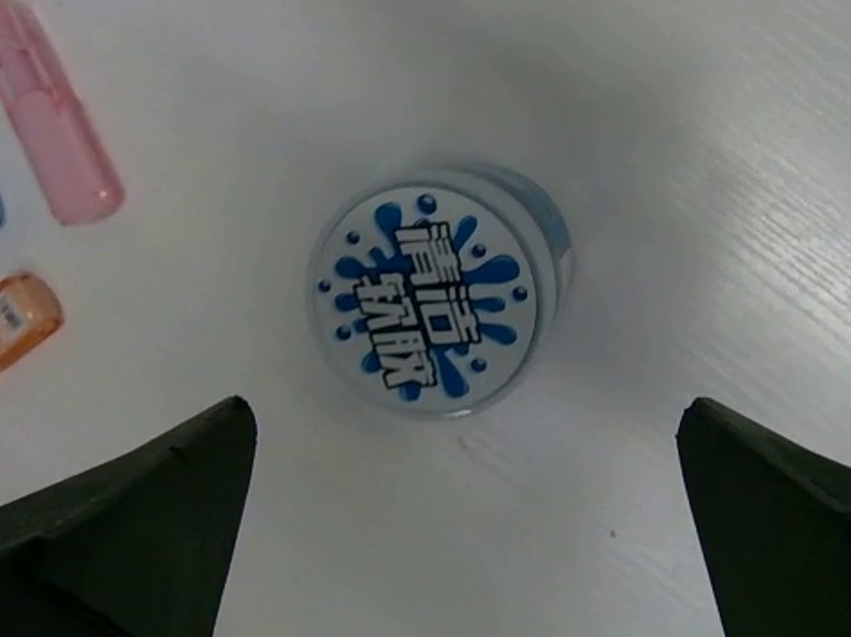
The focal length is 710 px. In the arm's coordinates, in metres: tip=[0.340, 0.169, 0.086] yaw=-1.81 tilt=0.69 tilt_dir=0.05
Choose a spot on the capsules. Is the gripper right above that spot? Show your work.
Capsules: pixel (49, 110)
Where the gripper would land: (492, 376)
Error right in the picture: about -0.176 m
Error up in the picture: about 0.072 m
Picture right, in the arm's axes = (cos(yaw), sin(yaw)) = (cos(-1.81), sin(-1.81)) = (-0.237, -0.972)
Picture up, in the arm's axes = (-sin(yaw), cos(yaw)) = (0.972, -0.237)
Move = error right * picture right + error up * picture up = -0.176 * (-0.237, -0.972) + 0.072 * (0.972, -0.237) = (0.112, 0.154) m
Target = tip + move = (0.340, 0.169) + (0.112, 0.154) = (0.452, 0.323) m
Length of the move = sqrt(0.112^2 + 0.154^2) = 0.190 m
Lined up (within 0.02 m)? 0.190 >= 0.02, so no
